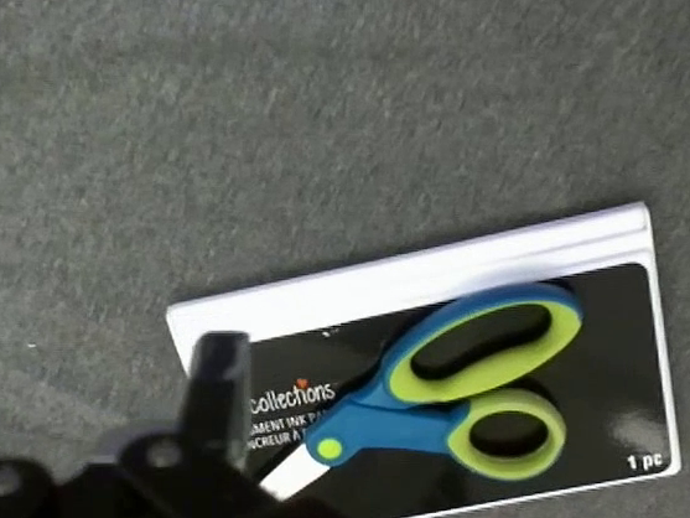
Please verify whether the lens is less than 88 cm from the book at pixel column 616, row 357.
Yep.
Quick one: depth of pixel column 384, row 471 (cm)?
About 39.5 cm from the camera.
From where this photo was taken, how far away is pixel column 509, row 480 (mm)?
I'd estimate 396 mm.
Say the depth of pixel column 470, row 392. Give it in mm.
It's roughly 365 mm from the lens.
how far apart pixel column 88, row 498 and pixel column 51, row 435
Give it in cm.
I get 33.5 cm.
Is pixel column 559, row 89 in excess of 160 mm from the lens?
Yep.
